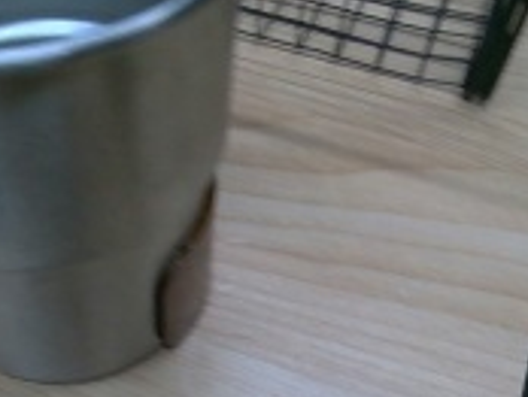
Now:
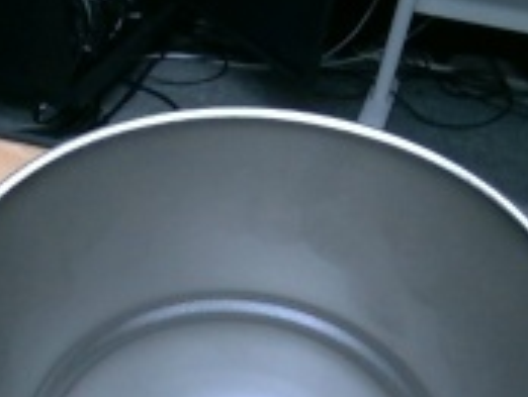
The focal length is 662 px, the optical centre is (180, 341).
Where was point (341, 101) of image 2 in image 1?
out of view
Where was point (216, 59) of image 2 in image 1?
out of view
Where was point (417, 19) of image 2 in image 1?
out of view
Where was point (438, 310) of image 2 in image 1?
out of view
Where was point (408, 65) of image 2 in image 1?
out of view
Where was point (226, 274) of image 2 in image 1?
out of view
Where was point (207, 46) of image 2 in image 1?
out of view
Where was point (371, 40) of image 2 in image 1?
out of view
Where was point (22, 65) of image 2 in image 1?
out of view
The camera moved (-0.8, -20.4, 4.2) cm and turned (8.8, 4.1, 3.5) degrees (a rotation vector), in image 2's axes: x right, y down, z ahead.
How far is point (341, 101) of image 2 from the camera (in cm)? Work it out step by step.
Same point in image 1: out of view, so can't triangulate
Depth by eye ≈ 170.1 cm
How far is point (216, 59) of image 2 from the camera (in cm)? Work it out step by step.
Same point in image 1: out of view, so can't triangulate
Depth by eye ≈ 183.4 cm
